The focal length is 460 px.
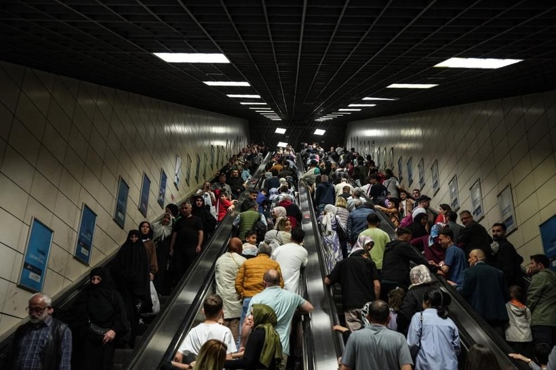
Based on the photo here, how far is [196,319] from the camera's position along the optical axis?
5258 mm

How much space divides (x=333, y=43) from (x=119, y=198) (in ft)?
17.3

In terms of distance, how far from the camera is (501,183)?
29.9 feet

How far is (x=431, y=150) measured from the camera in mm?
13352

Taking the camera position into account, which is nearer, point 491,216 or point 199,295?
point 199,295

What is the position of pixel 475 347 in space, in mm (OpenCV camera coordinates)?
(1348, 1108, 3145)

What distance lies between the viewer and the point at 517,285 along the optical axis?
5934mm

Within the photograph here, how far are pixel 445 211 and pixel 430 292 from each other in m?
3.68

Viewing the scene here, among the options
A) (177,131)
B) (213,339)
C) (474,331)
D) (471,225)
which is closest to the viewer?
(213,339)

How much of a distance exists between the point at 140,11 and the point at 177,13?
1.21 ft

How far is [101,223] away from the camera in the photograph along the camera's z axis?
324 inches

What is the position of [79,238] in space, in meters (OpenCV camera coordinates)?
(-3.20, 0.86, 7.43)

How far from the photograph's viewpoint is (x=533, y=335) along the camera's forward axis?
5.30 m

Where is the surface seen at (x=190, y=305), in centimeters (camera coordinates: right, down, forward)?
(-99, 137, 525)

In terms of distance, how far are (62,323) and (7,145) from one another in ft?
8.81

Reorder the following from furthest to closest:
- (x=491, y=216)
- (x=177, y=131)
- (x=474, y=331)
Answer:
(x=177, y=131), (x=491, y=216), (x=474, y=331)

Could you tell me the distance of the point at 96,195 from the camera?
8078 millimetres

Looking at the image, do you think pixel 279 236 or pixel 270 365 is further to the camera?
pixel 279 236

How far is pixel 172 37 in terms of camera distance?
5625 mm

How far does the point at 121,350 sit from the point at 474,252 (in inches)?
170

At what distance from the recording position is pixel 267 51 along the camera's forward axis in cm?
653

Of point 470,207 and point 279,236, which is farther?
point 470,207

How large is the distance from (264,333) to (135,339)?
8.96 ft
